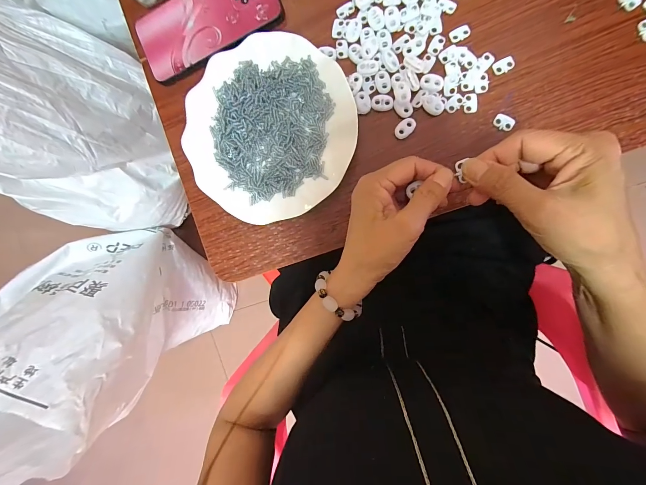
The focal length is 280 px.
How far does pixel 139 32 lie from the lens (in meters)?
0.32

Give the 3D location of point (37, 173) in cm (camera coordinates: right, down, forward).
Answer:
(-46.2, -11.2, 45.6)

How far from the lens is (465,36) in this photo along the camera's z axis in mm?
281

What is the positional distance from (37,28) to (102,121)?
0.559 feet

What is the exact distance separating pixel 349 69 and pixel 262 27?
108 millimetres

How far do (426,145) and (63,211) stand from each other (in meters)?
0.73

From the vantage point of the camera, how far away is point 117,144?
53.3 cm

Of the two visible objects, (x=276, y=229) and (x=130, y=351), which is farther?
(x=130, y=351)

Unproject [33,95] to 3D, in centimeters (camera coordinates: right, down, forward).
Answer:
(-43.5, -22.1, 42.5)

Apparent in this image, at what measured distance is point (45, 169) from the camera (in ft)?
1.50

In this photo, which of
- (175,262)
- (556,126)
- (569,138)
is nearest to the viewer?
(569,138)

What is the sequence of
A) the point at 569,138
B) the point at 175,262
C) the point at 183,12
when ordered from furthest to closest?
1. the point at 175,262
2. the point at 183,12
3. the point at 569,138

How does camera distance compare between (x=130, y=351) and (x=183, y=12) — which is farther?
(x=130, y=351)

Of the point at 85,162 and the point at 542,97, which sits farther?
the point at 85,162

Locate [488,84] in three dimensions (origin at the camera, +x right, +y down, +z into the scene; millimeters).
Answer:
(165, -157, 281)

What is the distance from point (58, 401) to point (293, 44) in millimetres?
549

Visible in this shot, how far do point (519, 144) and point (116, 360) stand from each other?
59.6 centimetres

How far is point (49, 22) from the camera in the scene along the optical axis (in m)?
0.48

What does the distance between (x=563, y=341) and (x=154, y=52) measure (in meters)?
0.62

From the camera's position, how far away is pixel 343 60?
0.30m

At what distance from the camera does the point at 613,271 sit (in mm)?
186

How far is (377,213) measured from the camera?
22.3 cm

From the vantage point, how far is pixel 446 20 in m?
0.28
